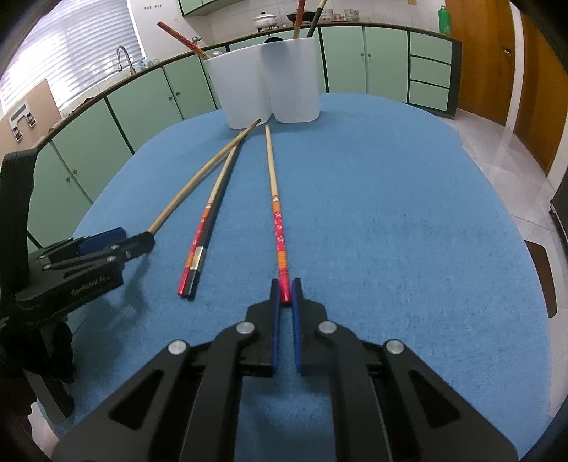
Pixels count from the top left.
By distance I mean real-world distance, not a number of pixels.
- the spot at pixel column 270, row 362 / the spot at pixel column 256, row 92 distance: 31.0 centimetres.
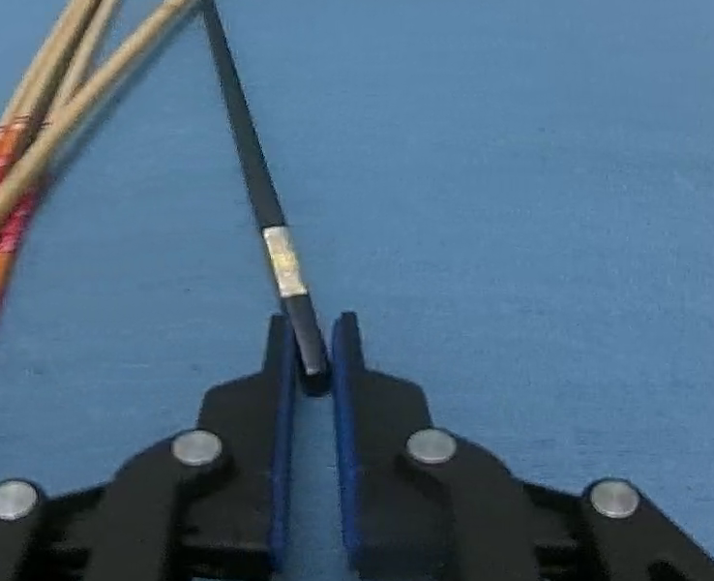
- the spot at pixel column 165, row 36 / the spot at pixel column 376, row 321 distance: 14.3 centimetres.
